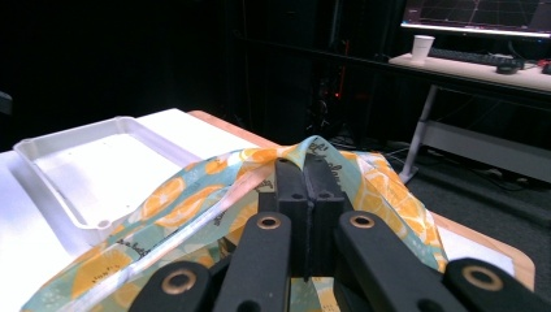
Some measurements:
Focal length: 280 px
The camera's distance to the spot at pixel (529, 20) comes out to 4.0ft.
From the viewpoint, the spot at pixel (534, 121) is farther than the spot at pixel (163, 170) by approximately 3.6ft.
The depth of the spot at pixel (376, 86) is 5.2ft.
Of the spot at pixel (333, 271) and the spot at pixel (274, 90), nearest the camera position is the spot at pixel (333, 271).
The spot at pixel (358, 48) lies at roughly 6.1ft from the camera.
